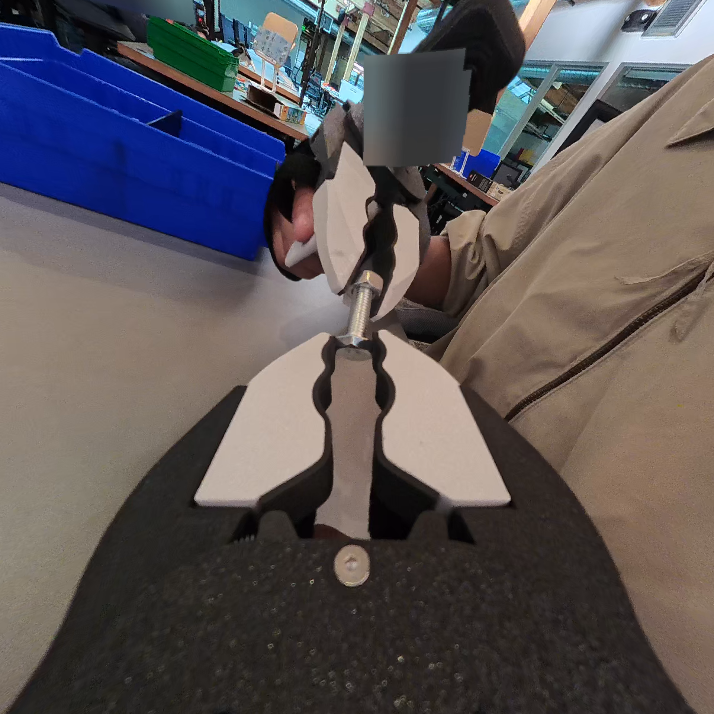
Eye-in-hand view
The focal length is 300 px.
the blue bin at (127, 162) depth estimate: 0.281 m
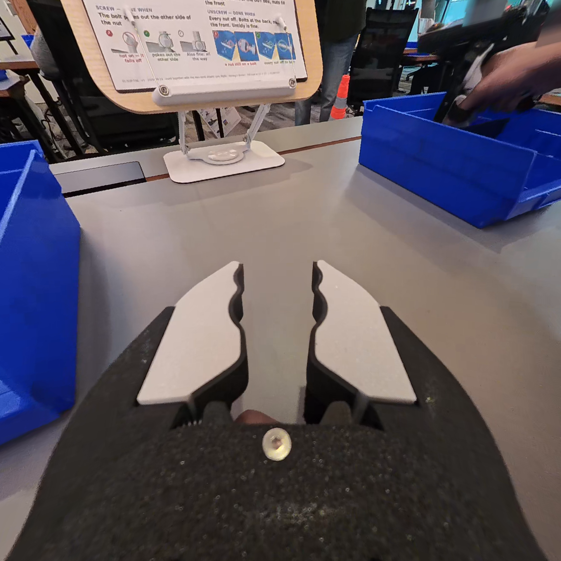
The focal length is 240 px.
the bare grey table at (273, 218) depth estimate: 0.341 m
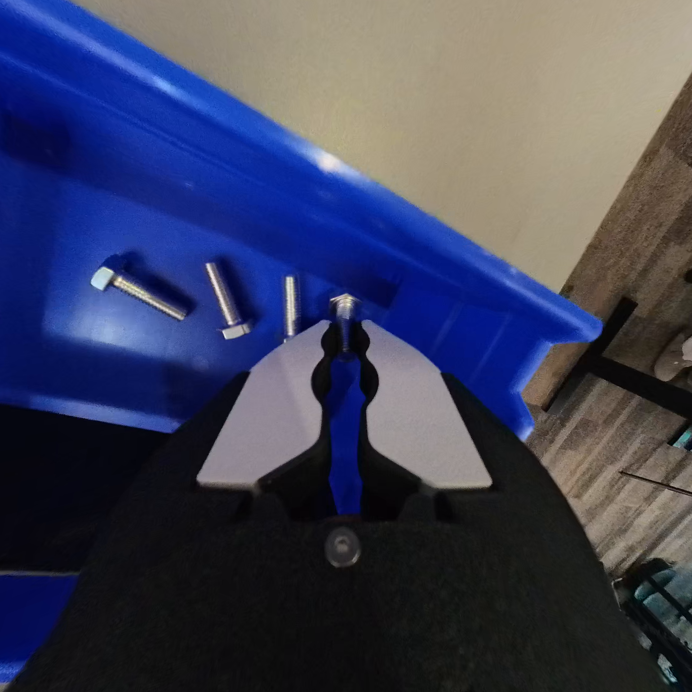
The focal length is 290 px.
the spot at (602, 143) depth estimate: 0.167 m
